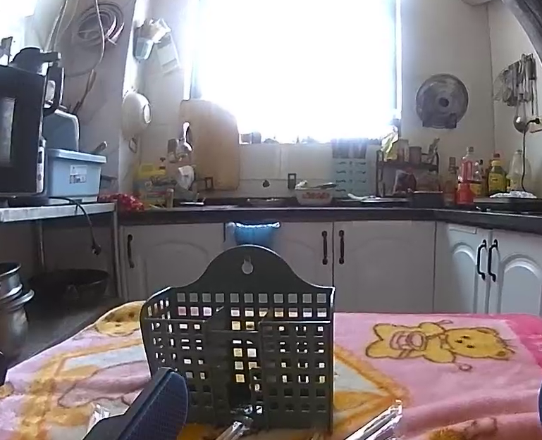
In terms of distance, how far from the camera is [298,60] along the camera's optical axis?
2265 millimetres

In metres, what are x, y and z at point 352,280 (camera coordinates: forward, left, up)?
(1.633, -0.312, -0.233)

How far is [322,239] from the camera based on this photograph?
5.338 ft

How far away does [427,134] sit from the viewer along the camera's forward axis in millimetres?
2133

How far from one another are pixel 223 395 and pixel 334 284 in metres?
1.299

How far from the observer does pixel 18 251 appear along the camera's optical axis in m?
1.491

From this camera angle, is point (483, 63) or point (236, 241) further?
point (483, 63)

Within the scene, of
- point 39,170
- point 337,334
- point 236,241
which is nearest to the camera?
point 337,334

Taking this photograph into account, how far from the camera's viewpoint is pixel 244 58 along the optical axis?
227.1 centimetres

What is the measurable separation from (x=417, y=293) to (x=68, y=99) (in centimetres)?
175.3

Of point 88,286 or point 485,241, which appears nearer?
point 485,241

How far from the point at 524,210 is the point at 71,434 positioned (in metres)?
1.246

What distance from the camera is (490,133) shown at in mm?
2110

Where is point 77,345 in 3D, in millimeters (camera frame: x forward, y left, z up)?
(610, 310, -184)

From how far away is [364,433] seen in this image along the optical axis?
0.334 m

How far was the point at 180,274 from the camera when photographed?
1640 millimetres

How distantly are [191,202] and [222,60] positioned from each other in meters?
0.867

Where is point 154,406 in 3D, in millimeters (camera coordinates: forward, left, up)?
(94, 30, -43)

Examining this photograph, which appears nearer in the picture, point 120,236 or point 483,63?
point 120,236

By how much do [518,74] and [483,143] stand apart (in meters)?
0.438

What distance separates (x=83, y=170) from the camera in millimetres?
1430

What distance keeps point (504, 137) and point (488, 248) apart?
1.125 meters

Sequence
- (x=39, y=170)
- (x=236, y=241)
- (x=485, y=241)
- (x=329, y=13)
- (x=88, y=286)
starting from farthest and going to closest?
1. (x=329, y=13)
2. (x=236, y=241)
3. (x=88, y=286)
4. (x=485, y=241)
5. (x=39, y=170)
